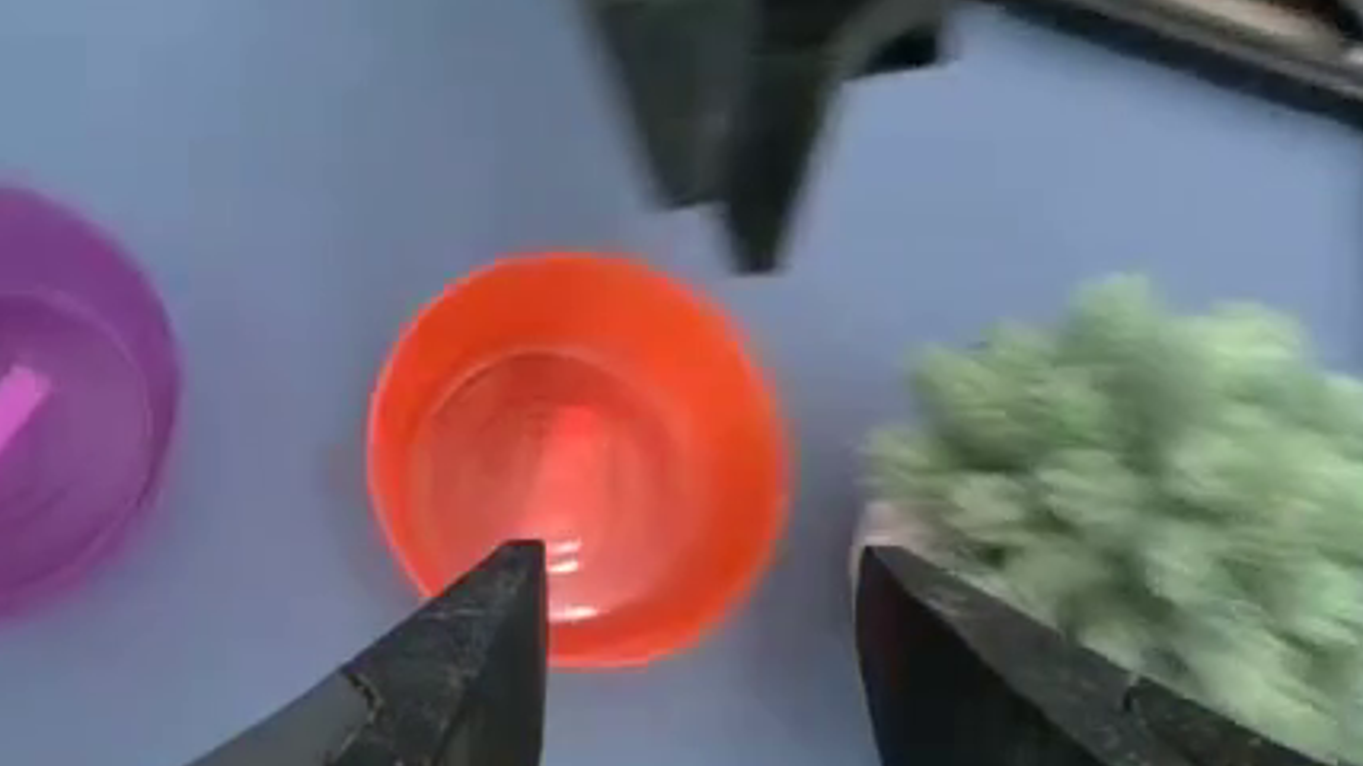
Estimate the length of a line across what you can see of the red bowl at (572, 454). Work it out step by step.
Physical size ≈ 13.3 cm
Edges: (394, 351), (772, 558)
Size in the image = √((772 - 394)² + (558 - 351)²) = 431 px
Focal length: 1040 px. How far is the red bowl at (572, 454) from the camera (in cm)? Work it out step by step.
Distance = focal length · physical size / size in the image = 1040 · 13.3 / 431 = 32.1 cm
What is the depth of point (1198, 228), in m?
0.458
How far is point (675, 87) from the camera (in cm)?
19.2
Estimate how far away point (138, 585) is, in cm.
30.1
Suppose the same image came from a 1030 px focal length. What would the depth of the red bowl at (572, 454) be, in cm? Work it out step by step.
Distance = focal length · physical size / size in the image = 1030 · 13.3 / 431 = 31.8 cm
